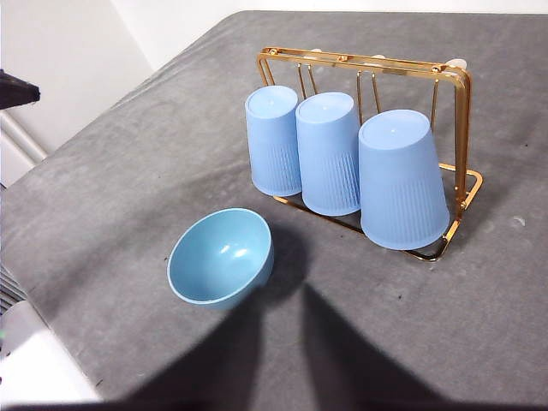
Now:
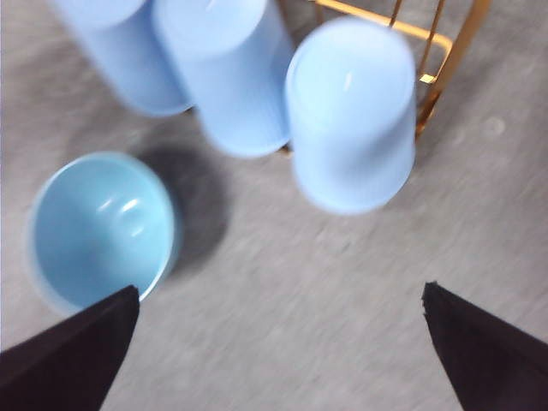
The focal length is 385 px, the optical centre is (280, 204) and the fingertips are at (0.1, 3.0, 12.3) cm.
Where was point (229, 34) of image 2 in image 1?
[330, 118]
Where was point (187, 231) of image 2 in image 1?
[275, 277]
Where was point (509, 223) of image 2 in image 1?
[538, 287]
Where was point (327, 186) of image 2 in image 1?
[384, 221]
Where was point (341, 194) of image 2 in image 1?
[393, 231]
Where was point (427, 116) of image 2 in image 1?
[462, 213]
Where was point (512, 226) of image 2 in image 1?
[541, 289]
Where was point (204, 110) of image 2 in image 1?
[305, 179]
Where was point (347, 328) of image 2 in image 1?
[398, 359]
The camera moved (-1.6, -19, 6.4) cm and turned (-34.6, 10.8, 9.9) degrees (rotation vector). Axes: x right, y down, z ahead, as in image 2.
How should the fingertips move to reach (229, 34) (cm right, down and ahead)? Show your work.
In image 1: (330, 118)
Lens distortion: small
Corrected for the turn = (330, 118) rotated by (34.6, -10.8, -9.9) degrees = (212, -215)
Shift in y = -215 - 34 = -249 px
Pixels from centre = -215 - 204 = -419 px
Depth = (focal length × move down - pixels from centre × move ahead) / shift = (385 × (-19) - (-419) × 6.4) / (-249) = (-7315 - (-2681.6)) / (-249) = -4633.4 / (-249) = 18.6 cm
Right of the camera = (x - centre x) × depth / focal length = (229 - 280) × 18.6 / 385 = -2.5 cm
Down from the camera = (y - centre y) × depth / focal length = (34 - 204) × 18.6 / 385 = -8.2 cm
From the fingertips = (right, down, depth) - fingertips = (-2.5, -8.2, 18.6) - (0.1, 3.0, 12.3) = (-2.6, -11.2, 6.3) cm
Between the fingers? no
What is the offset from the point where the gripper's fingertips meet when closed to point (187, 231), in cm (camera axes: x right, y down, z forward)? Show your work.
In image 1: (275, 277)
Lens distortion: small
Corrected for the turn = (275, 277) rotated by (34.6, -10.8, -9.9) degrees = (188, 40)
Shift in y = 40 - 231 = -191 px
Pixels from centre = 40 - 204 = -164 px
Depth = (focal length × move down - pixels from centre × move ahead) / shift = (385 × (-19) - (-164) × 6.4) / (-191) = (-7315 - (-1049.6)) / (-191) = -6265.4 / (-191) = 32.8 cm
Right of the camera = (x - centre x) × depth / focal length = (187 - 280) × 32.8 / 385 = -7.9 cm
Down from the camera = (y - centre y) × depth / focal length = (231 - 204) × 32.8 / 385 = 2.3 cm
From the fingertips = (right, down, depth) - fingertips = (-7.9, 2.3, 32.8) - (0.1, 3.0, 12.3) = (-8.0, -0.7, 20.5) cm
Between the fingers? no
